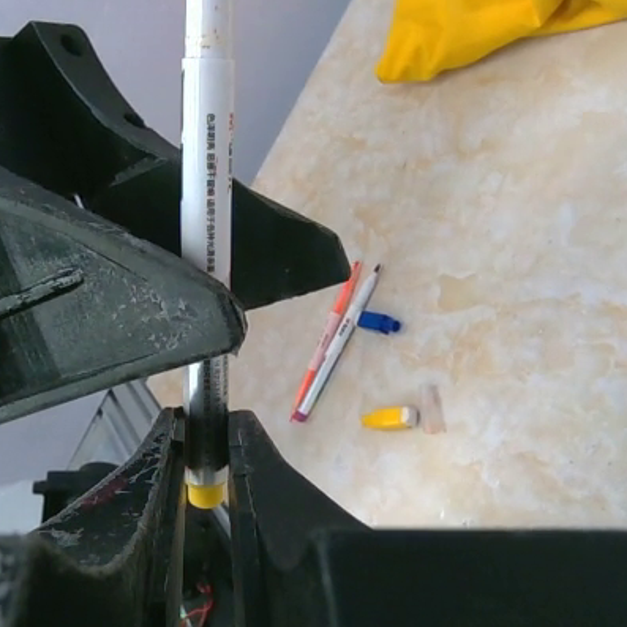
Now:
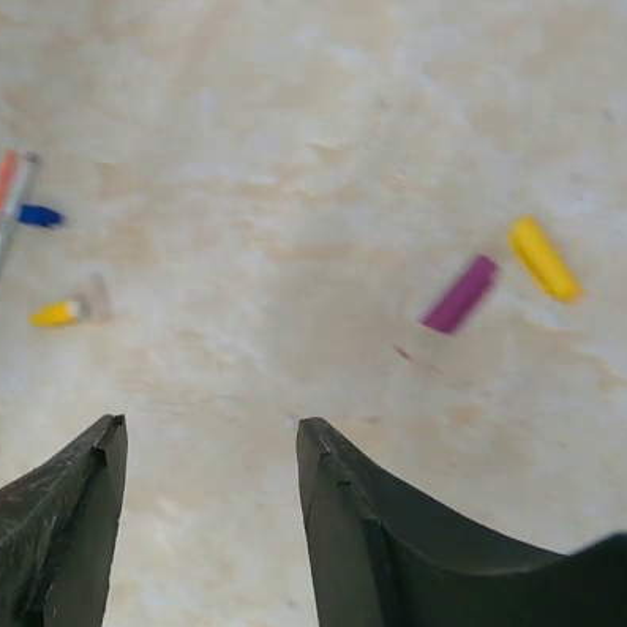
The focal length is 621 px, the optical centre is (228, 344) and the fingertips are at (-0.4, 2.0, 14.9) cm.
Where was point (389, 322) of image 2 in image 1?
out of view
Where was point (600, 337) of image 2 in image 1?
out of view
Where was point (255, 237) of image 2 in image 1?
[618, 362]
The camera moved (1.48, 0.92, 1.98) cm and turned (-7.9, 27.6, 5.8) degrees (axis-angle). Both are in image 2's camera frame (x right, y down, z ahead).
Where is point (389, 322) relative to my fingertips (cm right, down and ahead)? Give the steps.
Match in image 1: out of view, so can't triangulate
Estimated depth ≈ 30.8 cm
Right of the camera = (x - centre x) × depth / focal length = (389 - 228) × 30.8 / 621 = 8.0 cm
Down from the camera = (y - centre y) × depth / focal length = (322 - 344) × 30.8 / 621 = -1.1 cm
Offset = (right, down, depth) - fingertips = (8.0, -1.1, 30.8) - (-0.4, 2.0, 14.9) = (8.4, -3.1, 15.9) cm
Between the fingers? no
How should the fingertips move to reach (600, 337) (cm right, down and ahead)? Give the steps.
Match in image 1: out of view, so can't triangulate
Estimated depth ≈ 26.5 cm
Right of the camera ≈ 16.1 cm
Down from the camera ≈ -0.3 cm
Offset = (right, down, depth) - fingertips = (16.1, -0.3, 26.5) - (-0.4, 2.0, 14.9) = (16.5, -2.3, 11.6) cm
Between the fingers? no
